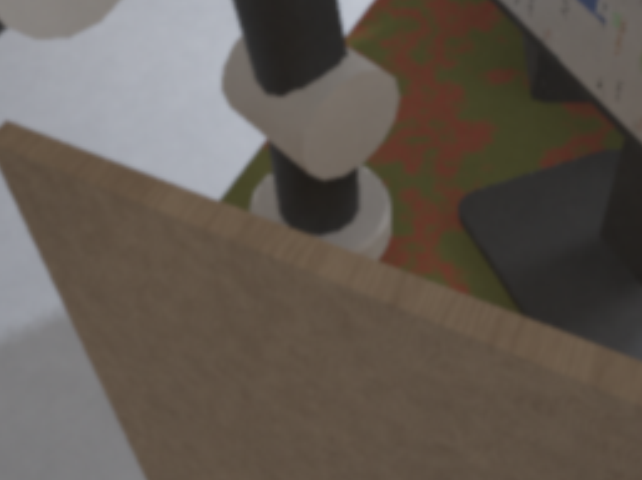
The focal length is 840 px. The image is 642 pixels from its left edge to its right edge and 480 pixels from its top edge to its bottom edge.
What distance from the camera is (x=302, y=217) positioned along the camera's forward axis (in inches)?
27.36

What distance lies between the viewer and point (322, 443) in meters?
0.570

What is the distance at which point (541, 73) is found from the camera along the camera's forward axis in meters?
0.818

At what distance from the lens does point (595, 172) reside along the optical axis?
770 millimetres

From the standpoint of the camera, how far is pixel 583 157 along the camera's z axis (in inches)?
30.79

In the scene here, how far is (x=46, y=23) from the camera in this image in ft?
1.382

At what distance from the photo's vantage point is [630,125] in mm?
610

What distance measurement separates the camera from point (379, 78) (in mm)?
595

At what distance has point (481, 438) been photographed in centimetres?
45.9

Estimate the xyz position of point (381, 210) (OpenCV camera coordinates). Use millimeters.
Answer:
(48, -27, 724)
